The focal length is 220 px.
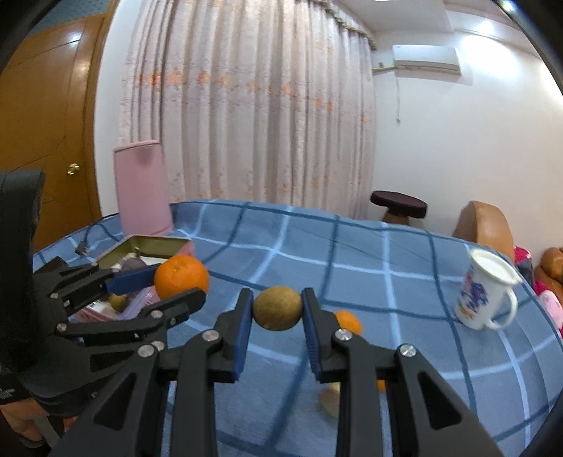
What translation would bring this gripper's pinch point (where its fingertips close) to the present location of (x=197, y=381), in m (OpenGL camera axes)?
(-0.024, -0.005, 0.078)

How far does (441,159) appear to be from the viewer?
5.612ft

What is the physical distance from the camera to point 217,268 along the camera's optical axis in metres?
0.353

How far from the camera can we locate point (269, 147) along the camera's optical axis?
4.596 feet

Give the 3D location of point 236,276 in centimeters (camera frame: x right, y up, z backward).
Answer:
(-6.1, -5.7, -33.5)

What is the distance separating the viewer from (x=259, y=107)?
1.207 m

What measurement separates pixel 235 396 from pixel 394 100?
2.840 m

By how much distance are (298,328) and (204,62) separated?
131.0cm

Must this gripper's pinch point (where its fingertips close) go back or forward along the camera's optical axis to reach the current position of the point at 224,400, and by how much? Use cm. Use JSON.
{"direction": "forward", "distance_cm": 2.0}

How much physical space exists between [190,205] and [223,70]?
1.003m

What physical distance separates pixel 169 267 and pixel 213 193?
115.3 centimetres

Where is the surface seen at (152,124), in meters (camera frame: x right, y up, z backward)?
(-0.610, 0.580, -0.829)

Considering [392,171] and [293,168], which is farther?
[392,171]

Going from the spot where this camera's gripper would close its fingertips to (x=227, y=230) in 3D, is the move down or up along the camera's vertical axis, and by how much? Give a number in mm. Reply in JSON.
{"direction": "up", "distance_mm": 60}

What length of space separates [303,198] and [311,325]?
1.698 metres

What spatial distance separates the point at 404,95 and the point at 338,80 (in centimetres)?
91.6

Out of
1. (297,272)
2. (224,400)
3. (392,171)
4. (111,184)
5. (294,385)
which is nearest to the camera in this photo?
(224,400)

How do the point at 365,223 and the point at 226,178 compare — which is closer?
the point at 365,223

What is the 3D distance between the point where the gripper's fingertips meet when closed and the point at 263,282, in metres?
0.193

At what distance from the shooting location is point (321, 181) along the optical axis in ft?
5.966

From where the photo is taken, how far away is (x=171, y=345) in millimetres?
201

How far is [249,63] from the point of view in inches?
39.76

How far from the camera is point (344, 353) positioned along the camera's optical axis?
2.68 inches

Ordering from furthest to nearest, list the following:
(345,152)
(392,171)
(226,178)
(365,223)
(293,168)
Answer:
(392,171), (345,152), (293,168), (226,178), (365,223)

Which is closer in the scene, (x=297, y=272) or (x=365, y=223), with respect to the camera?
(x=297, y=272)

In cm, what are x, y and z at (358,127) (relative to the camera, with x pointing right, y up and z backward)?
(88.4, 120.2, -193.4)

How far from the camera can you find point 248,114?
3.833 ft
